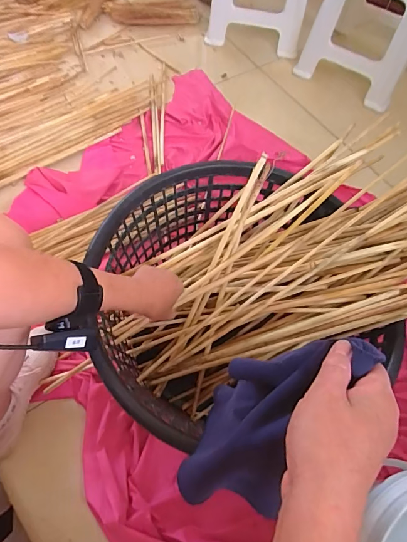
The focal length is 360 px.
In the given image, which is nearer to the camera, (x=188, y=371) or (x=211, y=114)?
(x=188, y=371)

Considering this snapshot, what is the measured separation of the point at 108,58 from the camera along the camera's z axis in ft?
3.79

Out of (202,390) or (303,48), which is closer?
(202,390)

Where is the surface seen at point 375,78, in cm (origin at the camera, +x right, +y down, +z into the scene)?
(48.5, -54.8, 104.6)

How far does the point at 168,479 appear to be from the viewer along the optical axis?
62.5 cm

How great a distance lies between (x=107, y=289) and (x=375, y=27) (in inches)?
52.91

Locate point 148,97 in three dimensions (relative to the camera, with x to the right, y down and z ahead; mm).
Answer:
(-165, -512, 1064)

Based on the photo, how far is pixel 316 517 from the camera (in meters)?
0.20

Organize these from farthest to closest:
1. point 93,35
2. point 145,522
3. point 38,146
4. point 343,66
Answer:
point 93,35
point 343,66
point 38,146
point 145,522

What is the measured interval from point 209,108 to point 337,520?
1.03 metres

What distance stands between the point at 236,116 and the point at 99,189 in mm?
437

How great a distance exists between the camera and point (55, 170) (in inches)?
36.57

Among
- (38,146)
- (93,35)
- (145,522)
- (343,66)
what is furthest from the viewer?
(93,35)

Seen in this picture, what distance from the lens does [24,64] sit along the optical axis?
43.76 inches

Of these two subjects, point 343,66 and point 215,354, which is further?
point 343,66

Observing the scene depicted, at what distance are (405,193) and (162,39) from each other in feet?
3.34

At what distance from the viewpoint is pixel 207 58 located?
3.928 feet

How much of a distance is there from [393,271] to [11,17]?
1.42m

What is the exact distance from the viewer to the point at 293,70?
46.02 inches

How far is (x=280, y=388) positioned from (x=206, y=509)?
45.2 centimetres

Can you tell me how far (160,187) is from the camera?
2.140 feet

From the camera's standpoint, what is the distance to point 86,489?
596 mm

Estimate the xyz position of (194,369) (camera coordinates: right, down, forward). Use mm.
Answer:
(-16, 168, 617)
